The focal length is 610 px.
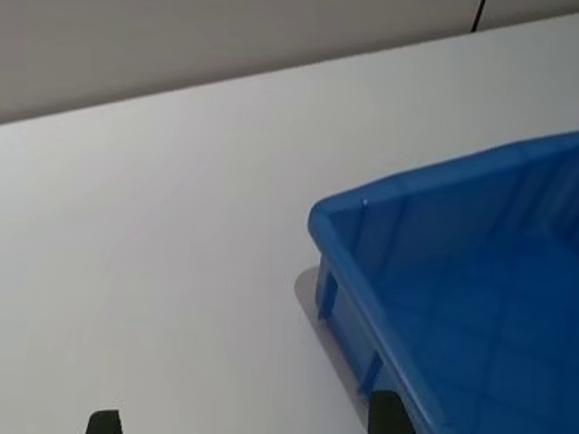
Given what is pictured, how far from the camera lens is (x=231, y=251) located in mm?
354

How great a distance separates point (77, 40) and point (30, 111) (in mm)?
63

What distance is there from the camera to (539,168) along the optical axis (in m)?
0.33

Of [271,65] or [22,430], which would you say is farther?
[271,65]

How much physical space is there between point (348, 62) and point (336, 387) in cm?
27.6

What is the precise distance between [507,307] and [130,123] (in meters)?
0.26

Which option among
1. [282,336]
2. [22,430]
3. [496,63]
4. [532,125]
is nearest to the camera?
[22,430]

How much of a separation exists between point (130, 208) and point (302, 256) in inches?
4.28

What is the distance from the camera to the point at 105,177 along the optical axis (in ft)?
1.24

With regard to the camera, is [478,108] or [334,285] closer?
[334,285]

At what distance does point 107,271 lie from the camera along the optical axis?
334mm

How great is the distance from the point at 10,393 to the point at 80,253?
8.8 centimetres

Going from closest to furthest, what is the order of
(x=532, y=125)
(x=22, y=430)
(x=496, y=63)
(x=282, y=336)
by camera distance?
(x=22, y=430), (x=282, y=336), (x=532, y=125), (x=496, y=63)

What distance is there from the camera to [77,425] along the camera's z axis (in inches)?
10.97

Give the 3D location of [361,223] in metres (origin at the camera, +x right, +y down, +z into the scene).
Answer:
(0.033, 0.003, 0.295)

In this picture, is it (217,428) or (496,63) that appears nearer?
(217,428)

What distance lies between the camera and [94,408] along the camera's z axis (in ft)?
0.93

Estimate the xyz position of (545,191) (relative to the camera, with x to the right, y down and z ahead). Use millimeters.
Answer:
(140, -14, 350)

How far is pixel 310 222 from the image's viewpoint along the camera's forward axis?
0.920 ft

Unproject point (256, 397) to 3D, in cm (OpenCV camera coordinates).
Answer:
(-1.7, 8.9, 30.0)

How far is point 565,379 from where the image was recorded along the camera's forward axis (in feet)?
1.04

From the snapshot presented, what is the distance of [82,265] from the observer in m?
0.33

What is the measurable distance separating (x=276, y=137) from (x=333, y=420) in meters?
0.20
